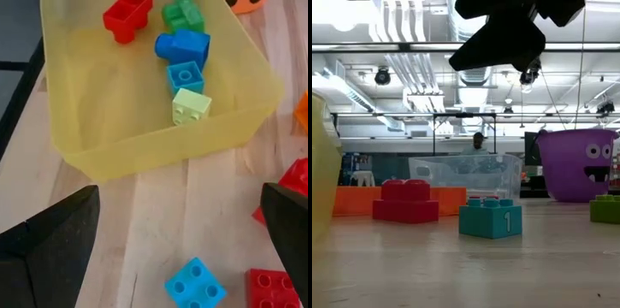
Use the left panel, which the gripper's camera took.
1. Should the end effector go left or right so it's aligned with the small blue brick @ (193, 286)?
Going by the photo, right.
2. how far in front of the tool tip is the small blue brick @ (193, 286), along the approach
Approximately 0.051 meters.
